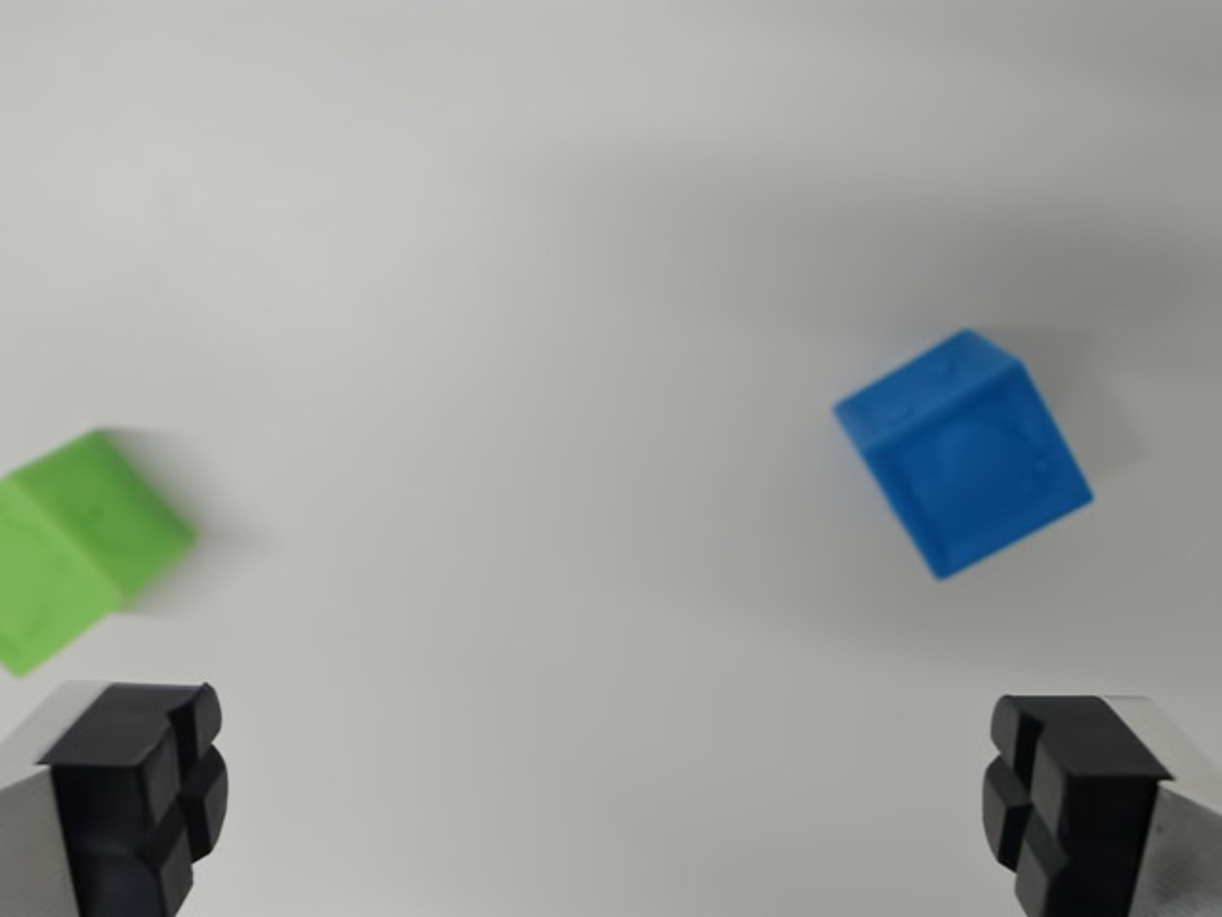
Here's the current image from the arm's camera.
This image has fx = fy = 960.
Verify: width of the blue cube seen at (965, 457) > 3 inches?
No.

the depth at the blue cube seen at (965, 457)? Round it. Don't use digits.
Twelve inches.

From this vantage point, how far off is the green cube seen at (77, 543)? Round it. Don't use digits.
Thirteen inches.

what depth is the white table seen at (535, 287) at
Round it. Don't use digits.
Thirteen inches.

